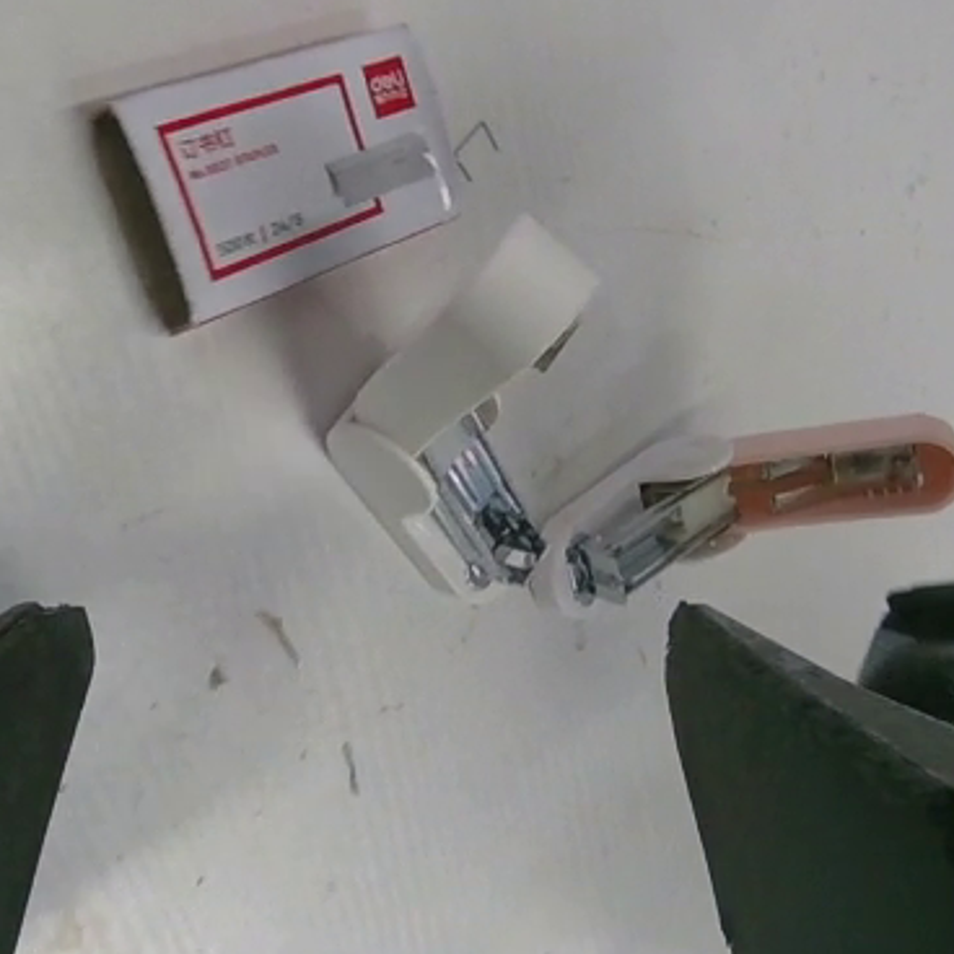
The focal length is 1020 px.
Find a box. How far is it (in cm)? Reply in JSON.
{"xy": [294, 162], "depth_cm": 18.4}
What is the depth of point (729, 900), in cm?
12.3
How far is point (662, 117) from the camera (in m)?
0.27
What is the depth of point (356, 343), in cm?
21.3
